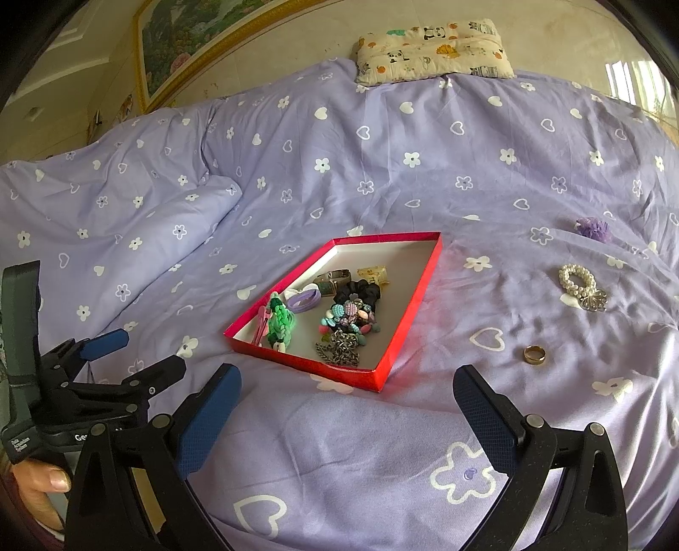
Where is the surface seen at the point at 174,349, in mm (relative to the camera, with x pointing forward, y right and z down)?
(329, -258, 88)

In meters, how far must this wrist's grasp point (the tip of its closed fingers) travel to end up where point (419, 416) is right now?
0.069

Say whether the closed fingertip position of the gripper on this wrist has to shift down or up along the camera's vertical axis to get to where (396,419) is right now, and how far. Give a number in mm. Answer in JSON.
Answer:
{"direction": "down", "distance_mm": 48}

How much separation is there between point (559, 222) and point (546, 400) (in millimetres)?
409

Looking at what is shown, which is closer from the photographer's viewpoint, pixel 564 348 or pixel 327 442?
pixel 327 442

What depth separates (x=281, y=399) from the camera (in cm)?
18.2

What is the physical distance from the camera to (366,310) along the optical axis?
0.288 m

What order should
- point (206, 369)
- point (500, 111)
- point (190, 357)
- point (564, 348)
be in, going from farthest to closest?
point (500, 111), point (190, 357), point (206, 369), point (564, 348)

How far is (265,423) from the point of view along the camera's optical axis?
17.0cm

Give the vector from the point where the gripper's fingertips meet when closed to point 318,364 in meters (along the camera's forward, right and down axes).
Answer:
(0.090, -0.023, 0.027)

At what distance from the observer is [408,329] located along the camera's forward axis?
0.266 metres

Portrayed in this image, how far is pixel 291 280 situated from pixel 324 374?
22.2 cm

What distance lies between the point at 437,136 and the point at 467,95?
0.158 meters

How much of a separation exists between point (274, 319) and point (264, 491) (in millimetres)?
204

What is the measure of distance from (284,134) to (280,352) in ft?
2.217

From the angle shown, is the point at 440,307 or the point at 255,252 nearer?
the point at 440,307

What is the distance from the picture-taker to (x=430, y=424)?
14.4 cm

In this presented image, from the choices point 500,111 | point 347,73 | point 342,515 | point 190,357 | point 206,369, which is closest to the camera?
point 342,515

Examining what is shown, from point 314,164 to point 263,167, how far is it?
198mm

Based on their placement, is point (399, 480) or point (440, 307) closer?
point (399, 480)

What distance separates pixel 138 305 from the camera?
0.489 metres

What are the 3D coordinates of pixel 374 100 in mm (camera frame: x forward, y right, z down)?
(550, 79, -502)

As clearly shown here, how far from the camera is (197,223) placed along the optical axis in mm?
685

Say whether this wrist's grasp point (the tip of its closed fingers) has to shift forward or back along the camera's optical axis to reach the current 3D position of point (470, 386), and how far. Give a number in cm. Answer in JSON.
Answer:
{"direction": "back", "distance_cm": 4.2}

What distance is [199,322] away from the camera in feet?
1.238

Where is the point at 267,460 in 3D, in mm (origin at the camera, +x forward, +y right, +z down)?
(151, -55, 120)

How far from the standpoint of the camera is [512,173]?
0.479 metres
